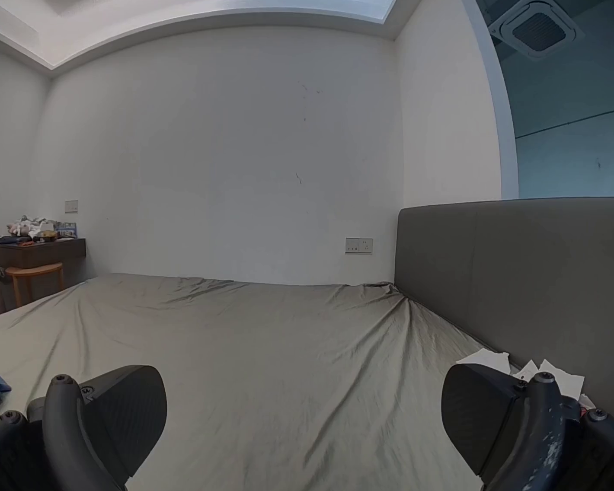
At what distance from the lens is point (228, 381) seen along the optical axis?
535 millimetres

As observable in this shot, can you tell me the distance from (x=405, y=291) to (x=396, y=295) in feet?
0.269

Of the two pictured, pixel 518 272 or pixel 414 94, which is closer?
pixel 518 272

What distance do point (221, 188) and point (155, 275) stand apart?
2.426 feet

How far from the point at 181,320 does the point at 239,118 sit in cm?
123.6

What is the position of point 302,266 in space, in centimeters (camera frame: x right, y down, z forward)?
(-3.1, 13.0, 151.2)

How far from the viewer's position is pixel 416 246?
1229mm

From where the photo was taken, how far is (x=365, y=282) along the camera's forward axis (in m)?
1.550

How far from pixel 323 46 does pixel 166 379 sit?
203.9 centimetres

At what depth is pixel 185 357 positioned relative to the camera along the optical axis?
0.611m

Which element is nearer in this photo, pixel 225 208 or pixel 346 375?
pixel 346 375

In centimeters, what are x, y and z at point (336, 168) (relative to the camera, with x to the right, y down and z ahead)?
(18.5, -47.8, 147.6)

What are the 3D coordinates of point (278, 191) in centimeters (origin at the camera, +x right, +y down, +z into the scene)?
(-17.2, -33.0, 146.4)

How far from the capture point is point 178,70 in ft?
4.341

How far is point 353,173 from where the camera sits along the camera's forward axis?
1.486 meters

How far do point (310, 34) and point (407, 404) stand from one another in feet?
6.997

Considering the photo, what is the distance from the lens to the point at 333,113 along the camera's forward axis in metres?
1.441

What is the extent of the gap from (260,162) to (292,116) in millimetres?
368

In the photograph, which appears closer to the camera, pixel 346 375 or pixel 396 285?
pixel 346 375

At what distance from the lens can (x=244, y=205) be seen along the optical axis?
4.779 ft

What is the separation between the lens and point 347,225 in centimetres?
151.2

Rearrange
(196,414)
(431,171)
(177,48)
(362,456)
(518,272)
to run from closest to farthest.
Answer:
(362,456) < (196,414) < (518,272) < (431,171) < (177,48)

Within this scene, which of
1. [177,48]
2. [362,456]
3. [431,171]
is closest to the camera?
[362,456]
